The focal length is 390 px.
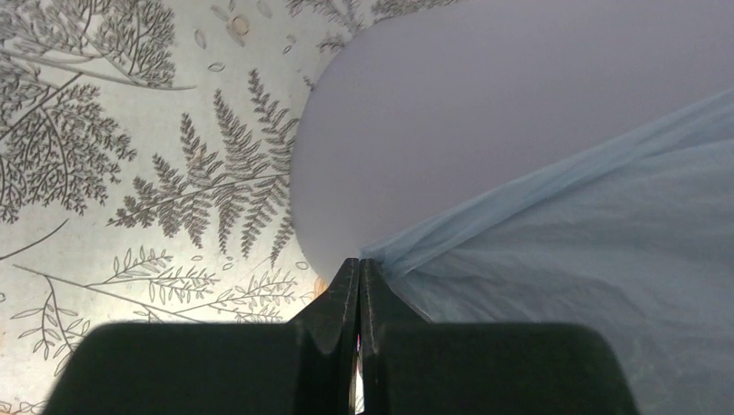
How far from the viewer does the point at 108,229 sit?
0.156 m

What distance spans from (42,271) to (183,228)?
0.172ft

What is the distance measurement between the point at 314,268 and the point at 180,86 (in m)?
0.121

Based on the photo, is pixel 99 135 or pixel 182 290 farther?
pixel 182 290

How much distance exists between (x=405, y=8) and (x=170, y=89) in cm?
14.4

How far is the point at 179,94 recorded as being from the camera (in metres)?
0.162

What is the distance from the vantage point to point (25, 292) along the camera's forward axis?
143mm

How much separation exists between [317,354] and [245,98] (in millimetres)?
163

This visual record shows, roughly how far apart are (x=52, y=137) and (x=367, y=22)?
0.514 ft

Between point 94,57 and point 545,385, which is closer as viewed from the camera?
point 545,385

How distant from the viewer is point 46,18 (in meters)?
0.129

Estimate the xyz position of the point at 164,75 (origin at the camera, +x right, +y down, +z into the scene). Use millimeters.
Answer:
(-81, -53, 156)

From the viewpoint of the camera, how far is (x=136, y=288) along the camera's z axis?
0.169 m

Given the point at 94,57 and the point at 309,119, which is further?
the point at 309,119

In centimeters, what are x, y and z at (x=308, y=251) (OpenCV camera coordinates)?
(-3.3, 2.5, 22.1)

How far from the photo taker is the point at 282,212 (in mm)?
210

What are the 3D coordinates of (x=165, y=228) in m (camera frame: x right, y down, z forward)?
(-0.089, 0.009, 0.171)

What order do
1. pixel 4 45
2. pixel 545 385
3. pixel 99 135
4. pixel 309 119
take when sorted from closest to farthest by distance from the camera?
pixel 545 385 → pixel 4 45 → pixel 99 135 → pixel 309 119

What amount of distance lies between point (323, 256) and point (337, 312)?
12.5 cm

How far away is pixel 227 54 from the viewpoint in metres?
0.170

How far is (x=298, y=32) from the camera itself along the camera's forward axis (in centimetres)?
19.0

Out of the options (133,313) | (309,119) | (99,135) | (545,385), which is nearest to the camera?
(545,385)

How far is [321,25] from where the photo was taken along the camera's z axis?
197 mm
